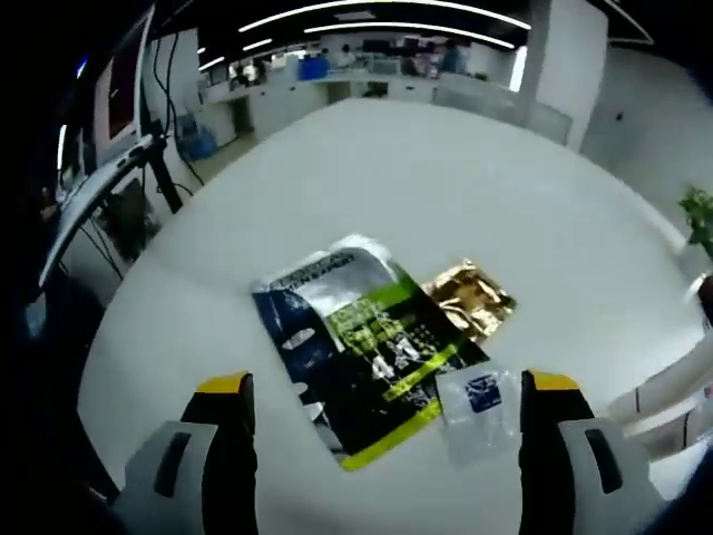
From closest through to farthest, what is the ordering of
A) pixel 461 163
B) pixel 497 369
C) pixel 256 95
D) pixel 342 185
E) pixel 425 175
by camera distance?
pixel 497 369
pixel 342 185
pixel 425 175
pixel 461 163
pixel 256 95

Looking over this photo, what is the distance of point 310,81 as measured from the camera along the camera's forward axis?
1641 mm

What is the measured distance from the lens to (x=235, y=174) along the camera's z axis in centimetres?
31.5

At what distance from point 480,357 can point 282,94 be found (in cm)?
265.7

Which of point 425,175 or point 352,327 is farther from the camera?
point 425,175

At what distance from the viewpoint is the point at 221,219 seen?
0.24 metres

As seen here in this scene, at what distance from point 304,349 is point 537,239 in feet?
0.88

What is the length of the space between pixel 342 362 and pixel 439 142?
0.44 metres

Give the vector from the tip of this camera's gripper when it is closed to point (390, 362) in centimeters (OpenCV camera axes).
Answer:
(1.0, 0.6, 2.0)

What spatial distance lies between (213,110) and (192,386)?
3510mm

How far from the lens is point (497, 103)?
705 millimetres

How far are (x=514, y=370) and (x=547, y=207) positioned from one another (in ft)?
0.90

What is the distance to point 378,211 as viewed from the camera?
24.6 centimetres

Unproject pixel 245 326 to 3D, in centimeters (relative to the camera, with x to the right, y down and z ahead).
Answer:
(-10.2, 3.9, 15.7)

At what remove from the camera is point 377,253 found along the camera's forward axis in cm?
20.5

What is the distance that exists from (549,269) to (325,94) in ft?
8.78

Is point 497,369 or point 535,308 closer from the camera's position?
point 497,369

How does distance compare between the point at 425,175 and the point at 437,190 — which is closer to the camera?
the point at 437,190

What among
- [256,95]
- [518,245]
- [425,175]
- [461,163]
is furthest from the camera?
[256,95]

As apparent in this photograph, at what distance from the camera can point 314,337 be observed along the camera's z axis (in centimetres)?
15.3

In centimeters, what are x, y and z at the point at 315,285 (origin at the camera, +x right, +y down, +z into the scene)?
(-5.0, 0.9, 18.0)

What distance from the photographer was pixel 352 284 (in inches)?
7.15

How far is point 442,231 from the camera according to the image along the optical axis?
230mm

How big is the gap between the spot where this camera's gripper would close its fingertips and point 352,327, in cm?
4.0

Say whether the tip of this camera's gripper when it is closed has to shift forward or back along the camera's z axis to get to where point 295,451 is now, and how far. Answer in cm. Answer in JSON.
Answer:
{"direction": "back", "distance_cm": 1.9}

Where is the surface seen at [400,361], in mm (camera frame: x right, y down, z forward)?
(13, 56, 145)

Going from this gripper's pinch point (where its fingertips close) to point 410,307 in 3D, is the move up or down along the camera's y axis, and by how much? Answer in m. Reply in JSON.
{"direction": "up", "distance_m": 0.027}
